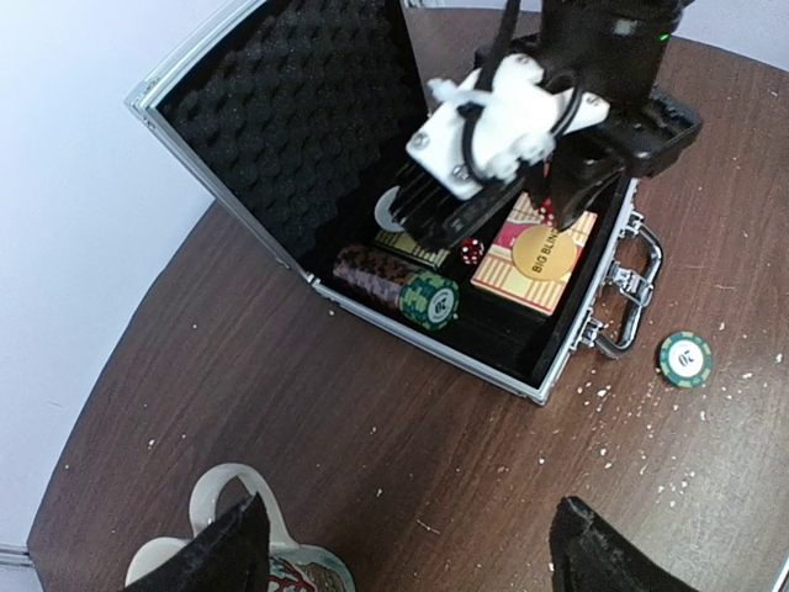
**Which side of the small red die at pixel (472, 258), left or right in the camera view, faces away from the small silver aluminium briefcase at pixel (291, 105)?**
right

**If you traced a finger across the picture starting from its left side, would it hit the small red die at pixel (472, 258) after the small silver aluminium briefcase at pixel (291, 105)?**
yes

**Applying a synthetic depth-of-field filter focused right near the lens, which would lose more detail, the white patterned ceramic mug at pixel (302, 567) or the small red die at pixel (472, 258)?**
the small red die

